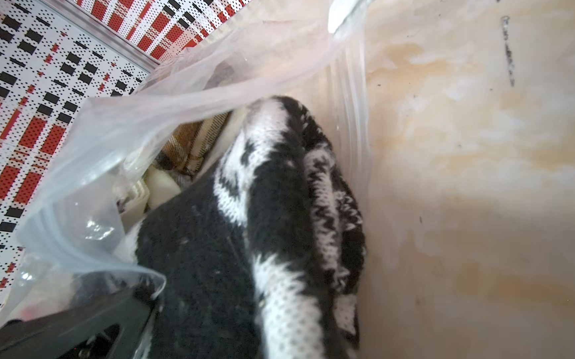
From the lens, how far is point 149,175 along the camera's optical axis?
26.3 cm

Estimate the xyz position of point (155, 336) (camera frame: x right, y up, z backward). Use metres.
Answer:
(-0.073, -0.082, -0.127)

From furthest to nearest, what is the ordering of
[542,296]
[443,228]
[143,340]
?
[143,340] → [443,228] → [542,296]

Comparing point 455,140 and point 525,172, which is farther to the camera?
point 455,140

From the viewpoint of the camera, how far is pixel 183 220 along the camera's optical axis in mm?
134

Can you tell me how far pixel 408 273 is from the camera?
104 millimetres

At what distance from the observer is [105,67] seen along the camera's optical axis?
64.2cm

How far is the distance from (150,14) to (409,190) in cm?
69.4

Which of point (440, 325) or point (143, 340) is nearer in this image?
point (440, 325)

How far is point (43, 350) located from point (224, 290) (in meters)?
0.088

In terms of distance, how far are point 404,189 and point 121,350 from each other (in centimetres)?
17.6

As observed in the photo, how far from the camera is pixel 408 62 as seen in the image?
0.144 meters

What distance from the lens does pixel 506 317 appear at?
7.8 cm

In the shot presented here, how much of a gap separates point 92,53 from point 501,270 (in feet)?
2.872

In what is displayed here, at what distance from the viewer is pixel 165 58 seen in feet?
2.251

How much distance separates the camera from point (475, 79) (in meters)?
0.114

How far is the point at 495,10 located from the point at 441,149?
3.18 inches

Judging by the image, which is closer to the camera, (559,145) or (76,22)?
(559,145)

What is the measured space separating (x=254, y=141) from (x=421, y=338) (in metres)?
0.105

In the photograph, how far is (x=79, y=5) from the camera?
58.2 centimetres

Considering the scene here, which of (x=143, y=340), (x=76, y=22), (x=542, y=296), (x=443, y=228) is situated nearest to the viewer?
(x=542, y=296)

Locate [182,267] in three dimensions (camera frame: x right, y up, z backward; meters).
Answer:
(-0.057, -0.045, -0.125)

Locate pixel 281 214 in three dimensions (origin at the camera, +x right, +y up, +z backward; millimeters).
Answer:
(-2, -10, -71)
